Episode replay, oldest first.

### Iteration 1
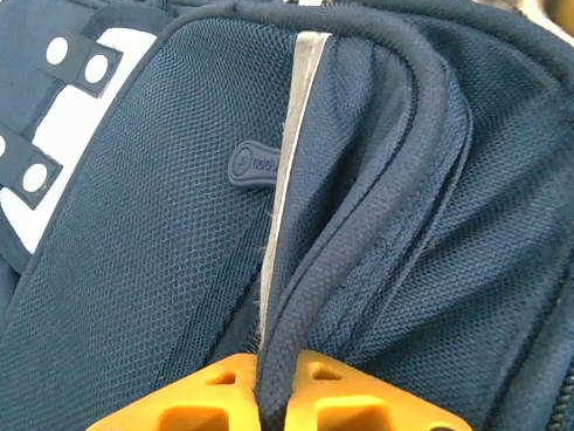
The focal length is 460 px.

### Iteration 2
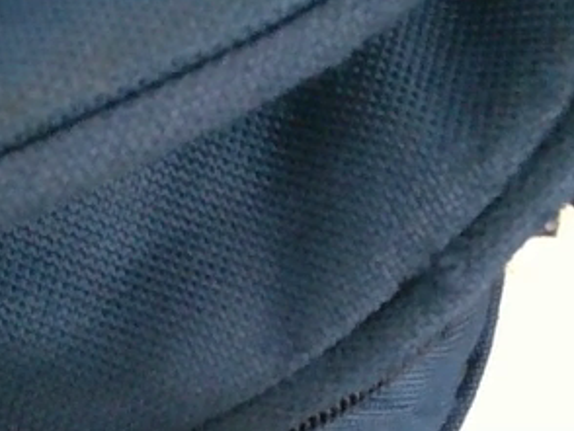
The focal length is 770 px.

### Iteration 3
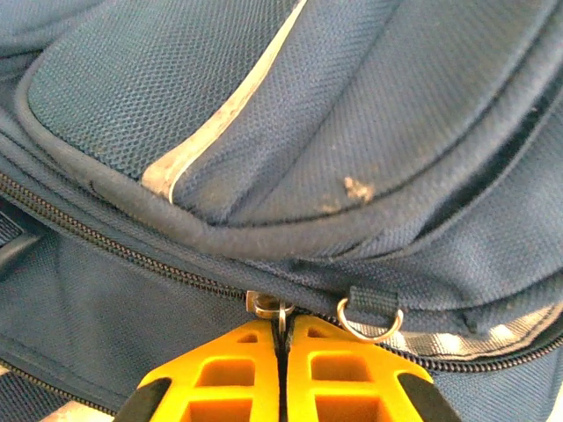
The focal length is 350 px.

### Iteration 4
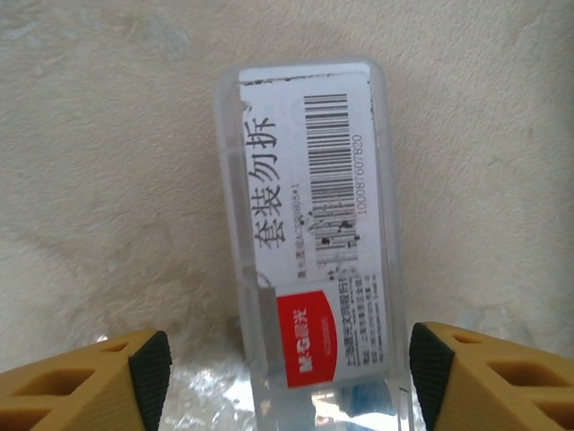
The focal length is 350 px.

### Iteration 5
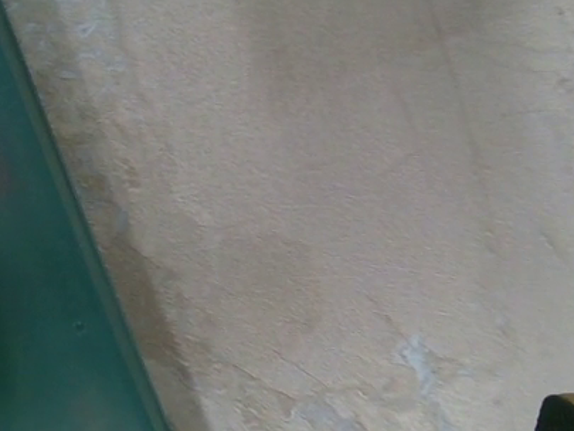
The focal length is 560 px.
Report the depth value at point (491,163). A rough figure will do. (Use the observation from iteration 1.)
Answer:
10 cm.
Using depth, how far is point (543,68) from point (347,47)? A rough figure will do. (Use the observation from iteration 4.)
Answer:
6 cm.
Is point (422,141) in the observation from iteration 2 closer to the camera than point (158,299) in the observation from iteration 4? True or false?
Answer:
True.
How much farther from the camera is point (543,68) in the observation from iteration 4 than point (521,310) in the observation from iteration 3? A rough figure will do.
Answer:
2 cm.
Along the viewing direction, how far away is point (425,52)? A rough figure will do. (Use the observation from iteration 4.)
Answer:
10 cm.
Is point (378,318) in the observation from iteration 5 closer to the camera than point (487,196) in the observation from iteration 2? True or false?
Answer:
False.
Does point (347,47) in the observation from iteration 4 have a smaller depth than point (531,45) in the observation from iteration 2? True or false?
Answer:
False.
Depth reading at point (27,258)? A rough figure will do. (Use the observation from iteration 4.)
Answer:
9 cm.
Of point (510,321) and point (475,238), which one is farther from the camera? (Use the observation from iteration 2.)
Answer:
Point (510,321).
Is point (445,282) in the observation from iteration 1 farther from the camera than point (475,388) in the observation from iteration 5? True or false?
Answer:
False.
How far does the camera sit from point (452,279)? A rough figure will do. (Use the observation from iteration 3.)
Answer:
8 cm.
